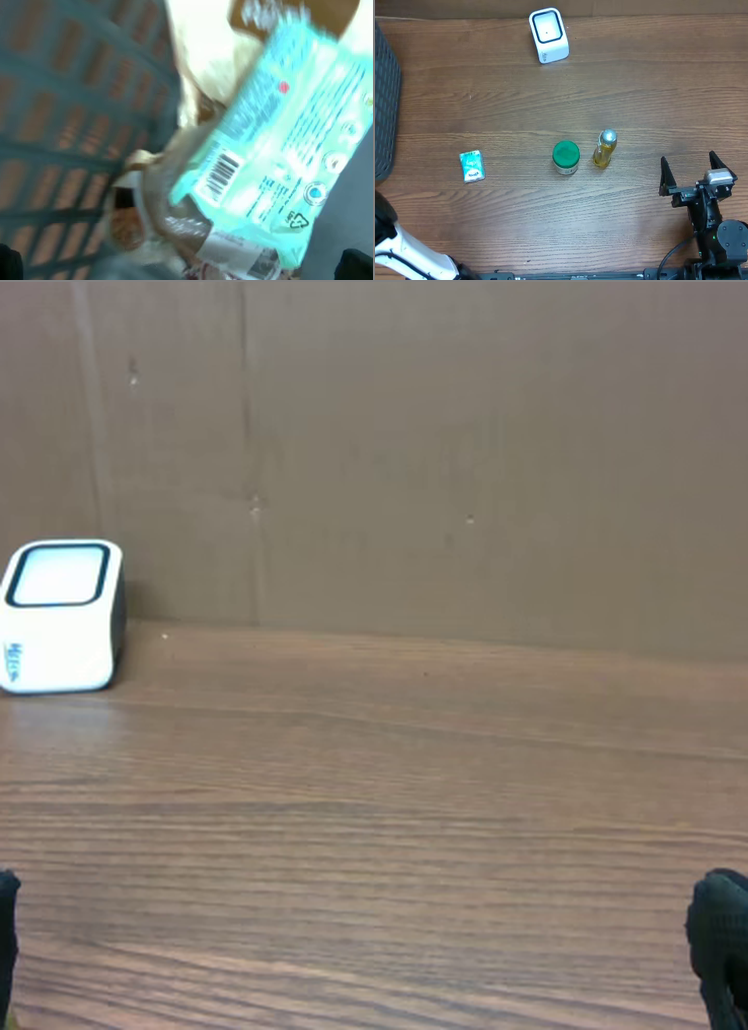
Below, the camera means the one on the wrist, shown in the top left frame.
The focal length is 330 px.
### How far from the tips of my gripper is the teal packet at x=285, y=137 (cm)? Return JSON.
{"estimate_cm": 10.5}

